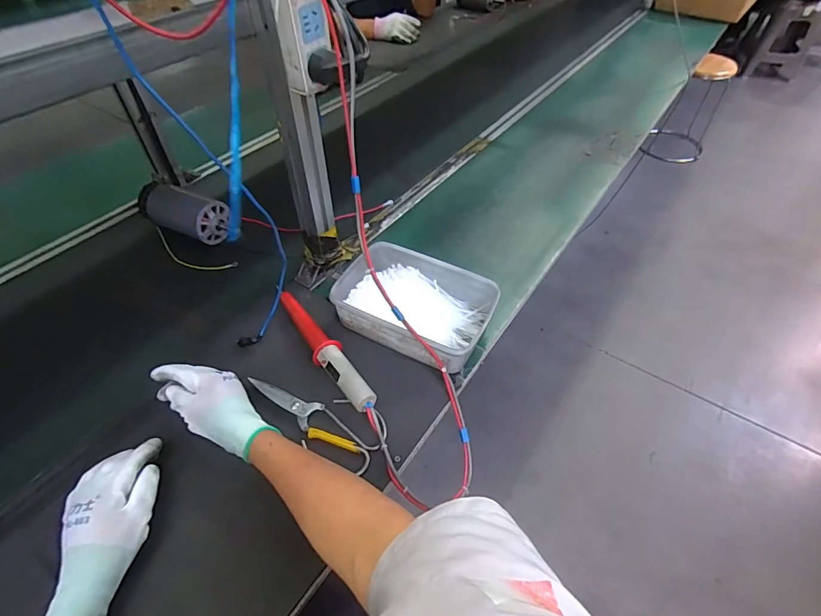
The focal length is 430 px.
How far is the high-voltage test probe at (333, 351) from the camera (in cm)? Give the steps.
Opposite edges: (280, 299), (374, 405)
Actual size ≈ 20.4 cm
Apparent size = sqrt((374 - 280)^2 + (405 - 299)^2) = 142 px
Depth = focal length * actual size / apparent size = 430 * 20.4 / 142 = 61.8 cm
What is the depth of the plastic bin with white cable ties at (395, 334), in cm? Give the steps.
Opposite edges: (341, 274), (483, 335)
Actual size ≈ 23.3 cm
Apparent size = sqrt((483 - 341)^2 + (335 - 274)^2) = 155 px
Depth = focal length * actual size / apparent size = 430 * 23.3 / 155 = 64.6 cm
